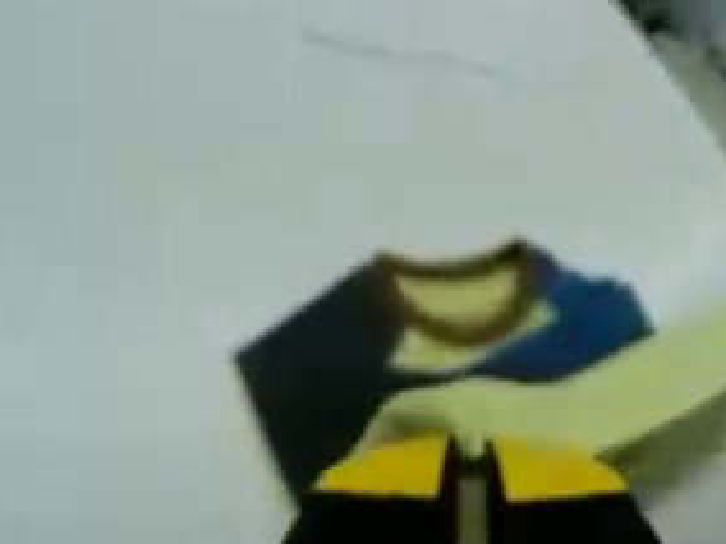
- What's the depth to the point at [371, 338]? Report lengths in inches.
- Around 12.8 in.
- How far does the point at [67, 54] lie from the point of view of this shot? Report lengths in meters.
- The depth is 0.339 m.
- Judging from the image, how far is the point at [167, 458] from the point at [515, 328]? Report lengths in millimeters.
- Estimated: 247 mm.
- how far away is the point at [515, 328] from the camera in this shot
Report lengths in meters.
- 0.374 m from the camera.
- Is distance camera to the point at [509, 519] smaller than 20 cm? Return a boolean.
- True
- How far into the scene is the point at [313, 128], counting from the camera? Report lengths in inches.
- Approximately 15.9 in.
